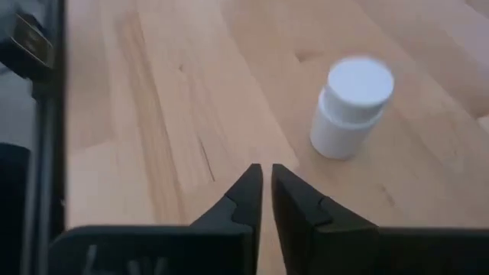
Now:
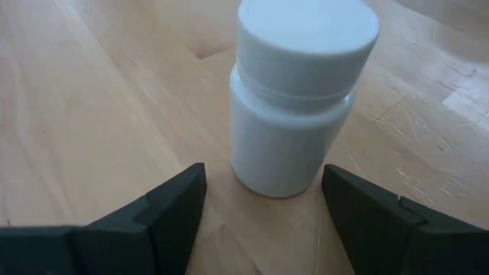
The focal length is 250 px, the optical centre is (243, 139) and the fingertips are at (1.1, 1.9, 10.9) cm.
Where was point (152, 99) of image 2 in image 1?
[267, 88]
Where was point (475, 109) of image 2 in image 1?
out of view
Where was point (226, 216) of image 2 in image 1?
[301, 161]
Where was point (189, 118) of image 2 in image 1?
[288, 103]
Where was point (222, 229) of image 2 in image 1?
[298, 167]
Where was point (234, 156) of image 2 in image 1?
[315, 136]
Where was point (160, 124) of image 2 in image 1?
[272, 104]
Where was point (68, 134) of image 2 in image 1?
[225, 104]
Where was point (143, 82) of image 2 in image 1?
[261, 75]
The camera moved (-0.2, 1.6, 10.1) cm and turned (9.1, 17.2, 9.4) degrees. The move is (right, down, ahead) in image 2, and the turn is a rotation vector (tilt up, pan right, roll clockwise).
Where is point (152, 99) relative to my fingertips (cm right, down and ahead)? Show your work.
In image 1: (267, 88)
Lens distortion: small
With the camera's turn undone = (267, 88) rotated by (-9.1, -17.2, -9.4) degrees = (186, 131)
Parallax in x = 186 - 152 = 34 px
Pixels from centre = 186 - 243 = -57 px
Depth = (focal length * move right - pixels from centre * move ahead) / parallax = (250 * (-0.2) - (-57) * 10.1) / 34 = (-50 - (-575.7)) / 34 = 525.7 / 34 = 15.5 cm
Right of the camera = (x - centre x) * depth / focal length = (152 - 243) * 15.5 / 250 = -5.6 cm
Down from the camera = (y - centre y) * depth / focal length = (99 - 139) * 15.5 / 250 = -2.5 cm
Offset = (right, down, depth) - fingertips = (-5.6, -2.5, 15.5) - (1.1, 1.9, 10.9) = (-6.7, -4.4, 4.6) cm
Between the fingers? no
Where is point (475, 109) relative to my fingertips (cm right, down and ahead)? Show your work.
In image 1: out of view, so can't triangulate
Depth by eye ≈ 14.8 cm
Right of the camera ≈ 13.9 cm
Down from the camera ≈ -1.8 cm
Offset = (right, down, depth) - fingertips = (13.9, -1.8, 14.8) - (1.1, 1.9, 10.9) = (12.8, -3.7, 3.9) cm
Between the fingers? no
